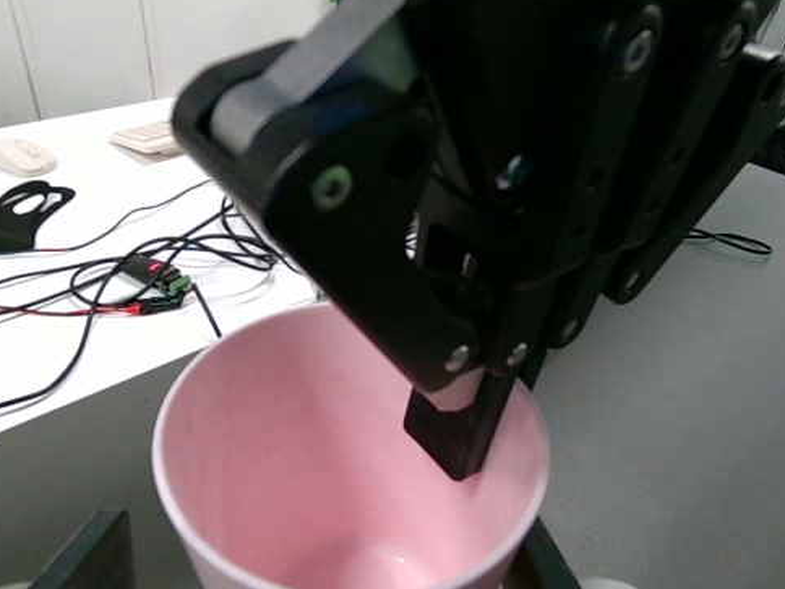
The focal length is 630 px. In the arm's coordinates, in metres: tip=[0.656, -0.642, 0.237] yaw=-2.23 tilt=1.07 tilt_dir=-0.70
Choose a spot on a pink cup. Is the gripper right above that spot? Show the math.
Pink cup: at (349, 563)
Spot straight below the gripper: (317, 548)
Offset right in the image ≈ 0.010 m
Offset up in the image ≈ 0.024 m (as if seen from straight overhead; perspective puts the point's pixel below the landing spot)
Image right, in the arm's axes = (cos(yaw), sin(yaw)) = (cos(-2.23), sin(-2.23)) = (-0.612, -0.790)
Image up, in the arm's axes = (-sin(yaw), cos(yaw)) = (0.790, -0.612)
Move = offset right × image right + offset up × image up = 0.010 × (-0.612, -0.790) + 0.024 × (0.790, -0.612) = (0.013, -0.023) m
Target = tip + move = (0.656, -0.642) + (0.013, -0.023) = (0.669, -0.665) m
Distance to move = √(0.013² + (-0.023)²) = 0.026 m
Lined up (within 0.02 m)? 0.026 ≥ 0.02, so no
